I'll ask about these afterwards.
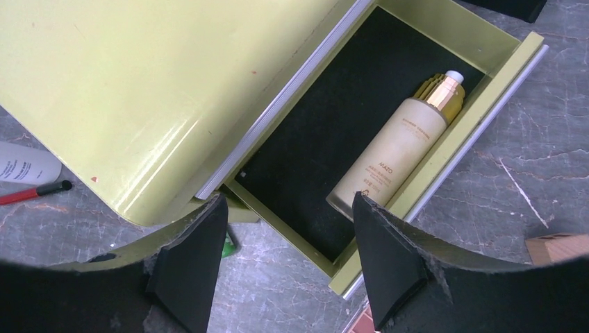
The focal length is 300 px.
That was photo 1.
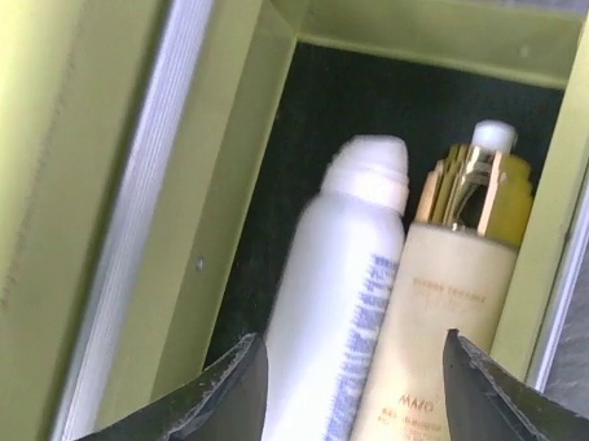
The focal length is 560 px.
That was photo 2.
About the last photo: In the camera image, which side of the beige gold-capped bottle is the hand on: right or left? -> left
